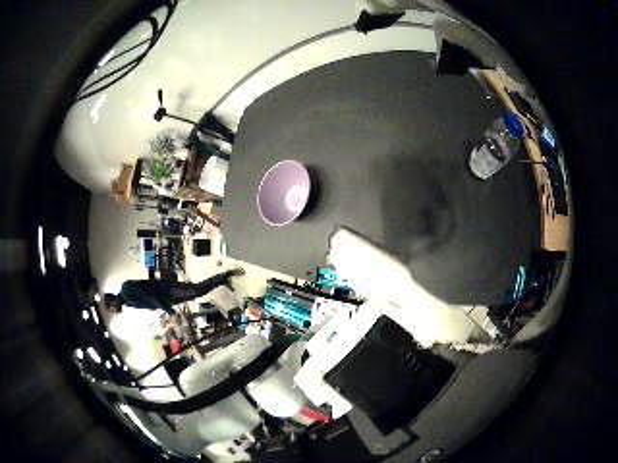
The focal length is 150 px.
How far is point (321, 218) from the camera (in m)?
0.403
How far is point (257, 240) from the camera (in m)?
0.531
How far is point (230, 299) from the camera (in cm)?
207.2
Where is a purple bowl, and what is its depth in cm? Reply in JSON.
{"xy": [284, 190], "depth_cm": 46.1}
